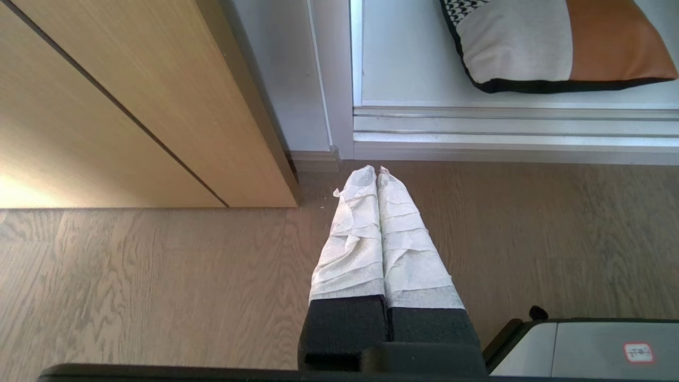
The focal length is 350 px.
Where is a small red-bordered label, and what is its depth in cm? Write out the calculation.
Location: (638, 353)
Edge pixels: (624, 353), (652, 353)
Apparent span = 652 - 624 = 28 px
True span ≈ 3.3 cm
Depth = focal length * true span / apparent span = 350 * 3.3 / 28 = 41.2 cm
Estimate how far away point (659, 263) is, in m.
0.70
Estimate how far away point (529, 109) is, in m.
0.76
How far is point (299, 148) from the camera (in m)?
0.73
